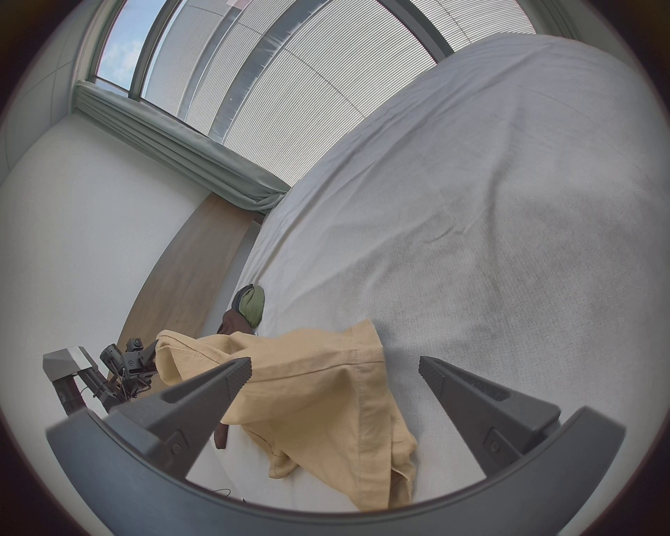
The photo places the spot at (460, 153) at a depth of 19.9cm.
Measured in 3D, the distance from the spot at (460, 153) to the spot at (314, 220) is 37.7cm.
Seen from the camera, the spot at (183, 252) lies at a depth of 86.9cm.
The estimated depth of the spot at (371, 206) from the camera is 31.1cm.
For the spot at (385, 311) versus the spot at (341, 322), the deeper object is the spot at (341, 322).
The range from the camera to the spot at (477, 137) is 18.3cm.
The depth of the spot at (314, 220) is 49.2cm.
As the crow flies, the spot at (371, 206) to the spot at (385, 311) is 19.6cm.
